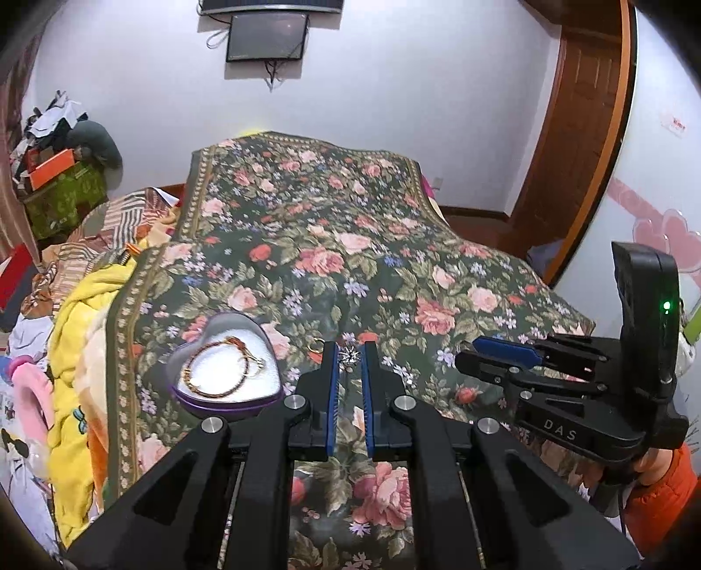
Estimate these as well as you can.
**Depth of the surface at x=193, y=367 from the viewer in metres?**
0.189

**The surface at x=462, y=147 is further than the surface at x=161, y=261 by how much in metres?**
1.343

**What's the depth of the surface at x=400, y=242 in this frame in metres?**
0.414

